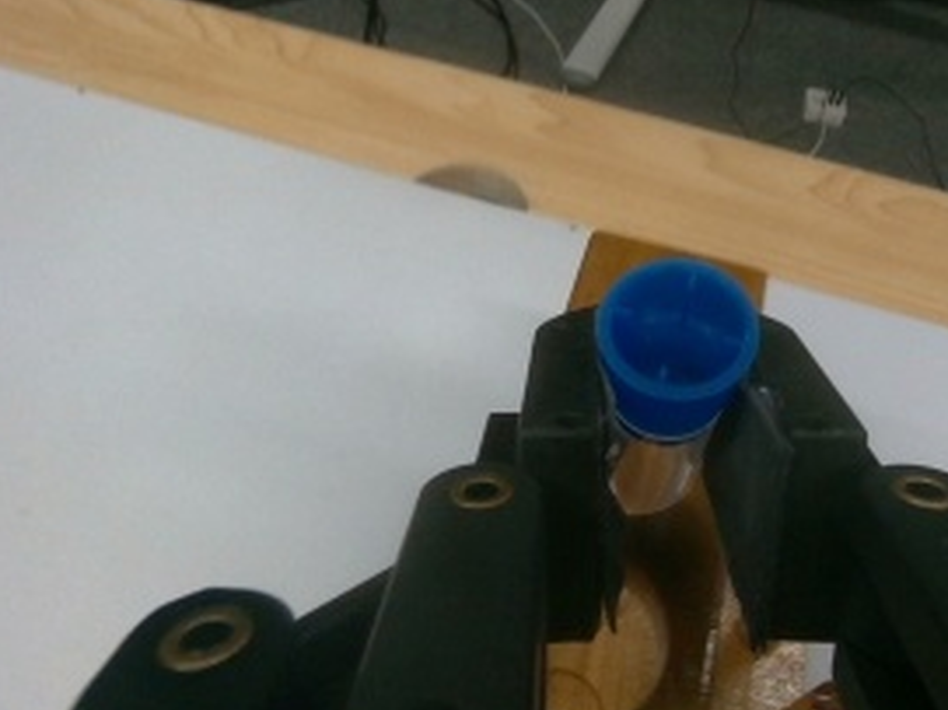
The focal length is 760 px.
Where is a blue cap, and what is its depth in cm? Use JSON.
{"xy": [673, 320], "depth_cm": 8.7}
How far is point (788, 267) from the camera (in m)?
0.29
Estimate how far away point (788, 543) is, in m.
0.08
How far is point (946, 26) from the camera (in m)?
1.59
